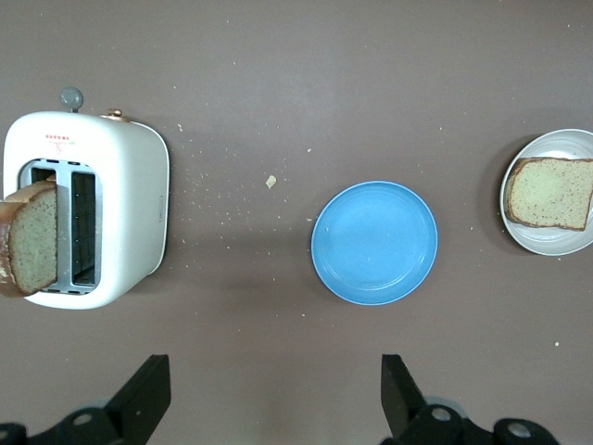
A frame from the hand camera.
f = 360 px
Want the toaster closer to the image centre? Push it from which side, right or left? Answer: left
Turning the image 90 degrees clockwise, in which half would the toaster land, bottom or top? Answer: top
